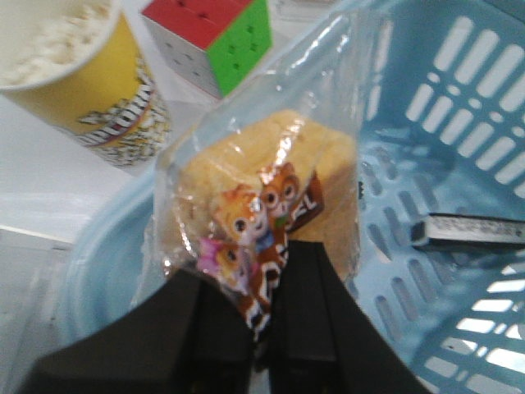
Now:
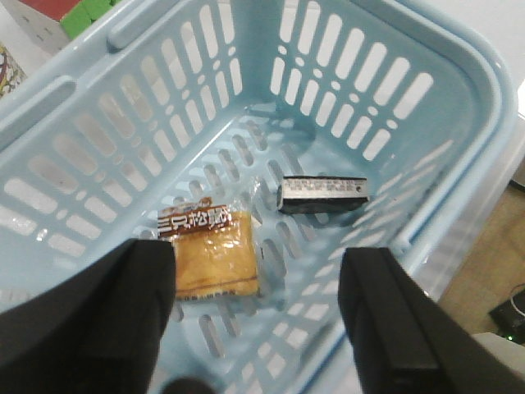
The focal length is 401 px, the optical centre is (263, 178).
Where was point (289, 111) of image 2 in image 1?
[425, 138]
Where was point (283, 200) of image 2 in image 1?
[428, 239]
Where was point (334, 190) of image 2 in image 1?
[489, 232]
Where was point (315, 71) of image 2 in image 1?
[472, 100]
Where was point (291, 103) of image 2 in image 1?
[430, 130]
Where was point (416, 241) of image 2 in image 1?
out of view
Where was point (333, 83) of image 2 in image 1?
[493, 114]
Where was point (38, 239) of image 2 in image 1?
hidden
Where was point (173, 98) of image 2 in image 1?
hidden
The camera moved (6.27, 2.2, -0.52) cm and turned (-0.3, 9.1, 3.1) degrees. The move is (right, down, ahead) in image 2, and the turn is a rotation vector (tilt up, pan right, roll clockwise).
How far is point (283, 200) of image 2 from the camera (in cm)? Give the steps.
Match in image 1: (428, 239)
Lens distortion: small
With the camera's turn undone = (428, 239) rotated by (0.3, -9.1, -3.1) degrees = (360, 227)
Parallax in x = 360 - 283 = 77 px
Pixels from centre = 360 - 263 = 97 px
Depth = (focal length * move right - pixels from centre * move ahead) / parallax = (401 * 6.27 - 97 * (-0.52)) / 77 = (2514.27 - (-50.44)) / 77 = 2564.71 / 77 = 33.3 cm
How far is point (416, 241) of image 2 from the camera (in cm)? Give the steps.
Match in image 1: out of view, so can't triangulate
Depth by eye ~ 20.1 cm
